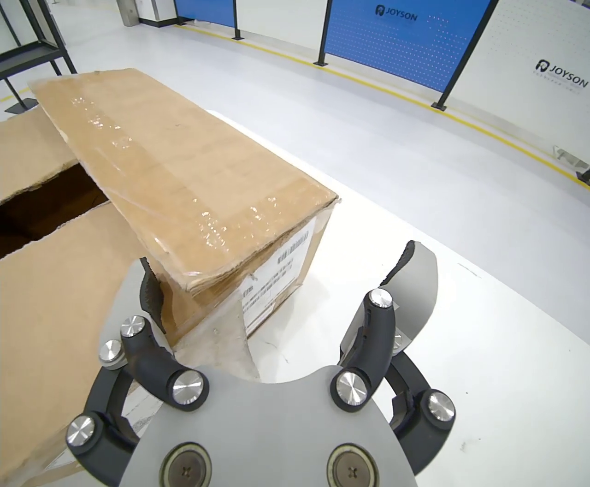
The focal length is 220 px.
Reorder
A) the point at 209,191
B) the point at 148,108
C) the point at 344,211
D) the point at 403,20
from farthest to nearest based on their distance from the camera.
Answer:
1. the point at 403,20
2. the point at 344,211
3. the point at 148,108
4. the point at 209,191

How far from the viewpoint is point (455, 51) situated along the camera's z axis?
1.76 m

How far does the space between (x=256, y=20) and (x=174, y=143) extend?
3685 mm

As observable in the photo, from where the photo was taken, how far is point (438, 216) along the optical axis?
128.0cm

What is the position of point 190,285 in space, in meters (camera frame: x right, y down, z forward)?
(-0.047, 0.024, 0.112)

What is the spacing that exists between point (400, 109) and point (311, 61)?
4.172 feet

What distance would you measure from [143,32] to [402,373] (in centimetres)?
467.5

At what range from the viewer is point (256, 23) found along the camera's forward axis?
8.786 feet

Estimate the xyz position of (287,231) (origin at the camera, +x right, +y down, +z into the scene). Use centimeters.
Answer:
(0.3, -0.4, 14.3)

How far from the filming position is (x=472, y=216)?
1.30m

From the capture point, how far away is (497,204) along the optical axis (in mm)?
1377

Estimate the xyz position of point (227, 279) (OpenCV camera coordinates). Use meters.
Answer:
(-0.032, 0.024, 0.129)

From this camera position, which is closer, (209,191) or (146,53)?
(209,191)

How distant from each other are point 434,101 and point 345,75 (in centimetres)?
98.0

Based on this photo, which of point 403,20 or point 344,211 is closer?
point 344,211

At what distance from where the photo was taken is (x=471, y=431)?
211mm

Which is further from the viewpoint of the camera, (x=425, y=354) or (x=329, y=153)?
(x=329, y=153)

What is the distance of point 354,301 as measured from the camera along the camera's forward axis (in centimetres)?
28.4

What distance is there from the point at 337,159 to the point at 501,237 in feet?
3.69

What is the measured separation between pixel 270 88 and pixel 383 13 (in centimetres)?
130.0

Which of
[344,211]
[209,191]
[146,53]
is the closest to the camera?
[209,191]

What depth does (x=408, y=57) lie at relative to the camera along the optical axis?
2016 millimetres

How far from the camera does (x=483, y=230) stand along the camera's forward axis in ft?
4.08
